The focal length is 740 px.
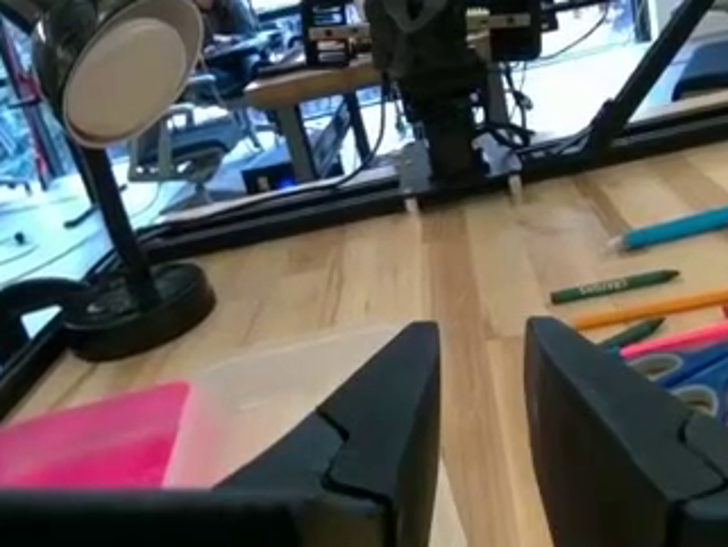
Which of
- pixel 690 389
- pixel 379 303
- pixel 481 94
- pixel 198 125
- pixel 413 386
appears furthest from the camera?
pixel 198 125

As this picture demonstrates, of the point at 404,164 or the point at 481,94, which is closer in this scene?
the point at 481,94

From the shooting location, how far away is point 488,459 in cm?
37.5

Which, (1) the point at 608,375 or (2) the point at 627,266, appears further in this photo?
(2) the point at 627,266

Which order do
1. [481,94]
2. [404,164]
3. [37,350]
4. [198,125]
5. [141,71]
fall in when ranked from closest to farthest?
[141,71] → [37,350] → [481,94] → [404,164] → [198,125]

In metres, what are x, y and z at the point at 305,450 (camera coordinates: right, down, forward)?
(-0.005, 0.016, 0.068)

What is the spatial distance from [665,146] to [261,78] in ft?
5.389

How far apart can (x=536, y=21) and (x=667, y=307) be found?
0.814 ft

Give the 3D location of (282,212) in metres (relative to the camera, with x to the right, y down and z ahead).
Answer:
(-0.088, -0.068, 0.816)

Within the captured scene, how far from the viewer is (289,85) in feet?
6.767

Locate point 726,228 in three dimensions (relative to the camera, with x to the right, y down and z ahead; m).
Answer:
(0.273, -0.034, 0.532)

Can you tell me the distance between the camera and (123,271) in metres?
0.682

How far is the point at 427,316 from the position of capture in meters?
0.534

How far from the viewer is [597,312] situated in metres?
0.477

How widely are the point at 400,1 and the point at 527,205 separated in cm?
23.9

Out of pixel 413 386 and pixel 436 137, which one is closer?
pixel 413 386

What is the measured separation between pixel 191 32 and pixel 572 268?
0.330 meters

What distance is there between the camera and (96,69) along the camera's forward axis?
19.18 inches

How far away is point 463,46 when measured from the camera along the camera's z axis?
552 mm

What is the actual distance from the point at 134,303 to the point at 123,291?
0.130ft

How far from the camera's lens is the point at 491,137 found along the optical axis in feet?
2.531

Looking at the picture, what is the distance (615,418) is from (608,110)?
2.326ft

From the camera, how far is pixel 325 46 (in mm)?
595
